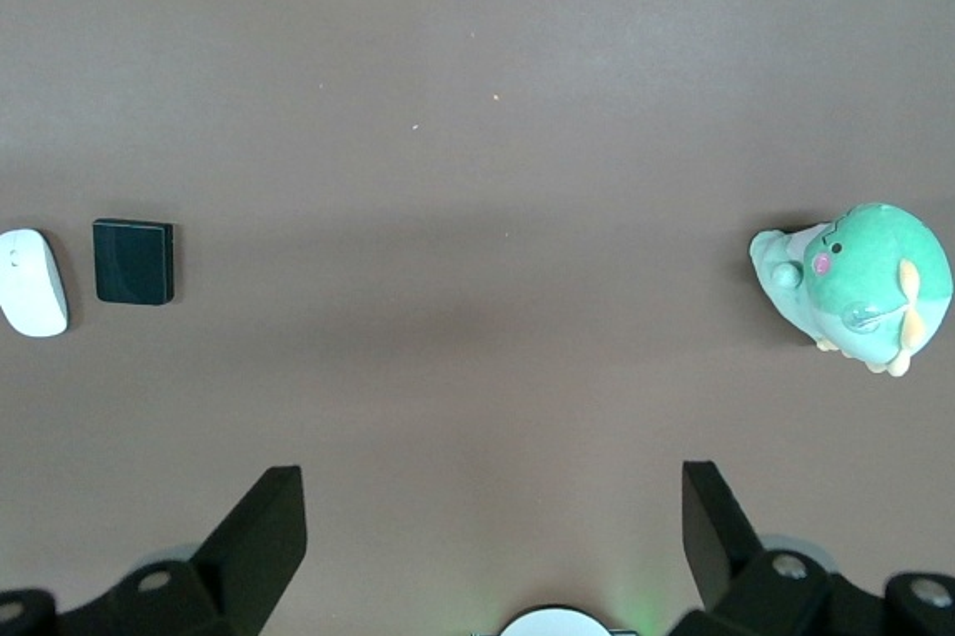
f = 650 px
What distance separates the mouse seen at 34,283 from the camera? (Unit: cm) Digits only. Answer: 64.4
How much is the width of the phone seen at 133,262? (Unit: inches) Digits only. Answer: 3.1
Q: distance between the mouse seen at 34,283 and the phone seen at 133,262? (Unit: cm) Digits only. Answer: 10.8
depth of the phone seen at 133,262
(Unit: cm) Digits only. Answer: 63.7
